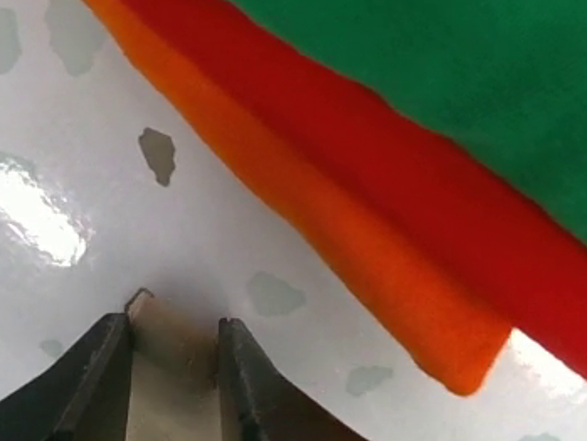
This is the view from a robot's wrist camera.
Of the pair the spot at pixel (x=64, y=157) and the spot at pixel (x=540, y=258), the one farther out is the spot at pixel (x=64, y=157).
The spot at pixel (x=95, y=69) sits 13.9 centimeters from the camera.
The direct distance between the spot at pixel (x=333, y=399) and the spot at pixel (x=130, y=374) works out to 4.8 centimeters.
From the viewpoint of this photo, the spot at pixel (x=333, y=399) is 15.6 centimeters away.
